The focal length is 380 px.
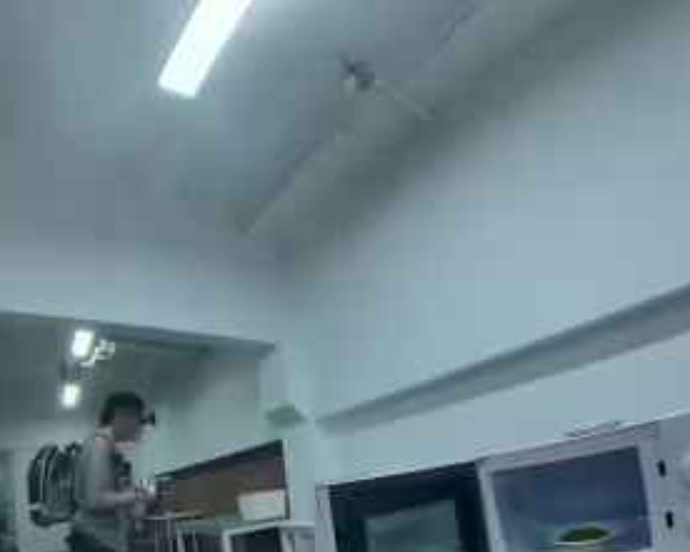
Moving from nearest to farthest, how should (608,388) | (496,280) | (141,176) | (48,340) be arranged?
(608,388), (496,280), (141,176), (48,340)

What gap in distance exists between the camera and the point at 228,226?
3078 millimetres

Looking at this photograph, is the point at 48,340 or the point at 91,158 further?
the point at 48,340

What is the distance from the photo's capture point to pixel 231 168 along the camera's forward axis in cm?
270.0

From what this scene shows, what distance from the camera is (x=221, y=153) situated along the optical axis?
257.4cm

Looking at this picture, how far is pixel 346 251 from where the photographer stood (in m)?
2.816

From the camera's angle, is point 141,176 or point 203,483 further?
point 203,483

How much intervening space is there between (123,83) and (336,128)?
1.294m

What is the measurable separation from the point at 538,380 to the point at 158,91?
8.508 ft

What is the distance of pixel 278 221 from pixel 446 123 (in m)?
1.482

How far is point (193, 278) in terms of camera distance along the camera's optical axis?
259.5 cm

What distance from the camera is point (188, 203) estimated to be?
2.909 meters

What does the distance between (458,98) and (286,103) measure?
3.448 ft

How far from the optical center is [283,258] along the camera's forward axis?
331.8 centimetres

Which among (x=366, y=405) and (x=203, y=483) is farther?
(x=203, y=483)

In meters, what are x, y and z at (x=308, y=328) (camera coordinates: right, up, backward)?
(-0.276, -0.396, -2.901)

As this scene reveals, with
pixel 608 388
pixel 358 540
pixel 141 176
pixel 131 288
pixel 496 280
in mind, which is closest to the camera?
pixel 358 540

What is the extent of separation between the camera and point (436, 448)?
2069 mm

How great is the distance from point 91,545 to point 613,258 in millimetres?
2740

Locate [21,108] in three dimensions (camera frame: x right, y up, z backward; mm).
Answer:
(-1797, 1120, -1784)

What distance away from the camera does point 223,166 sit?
2.667 meters

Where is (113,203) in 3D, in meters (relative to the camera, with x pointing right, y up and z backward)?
(-1.586, 0.589, -2.449)

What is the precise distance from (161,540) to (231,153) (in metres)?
3.928
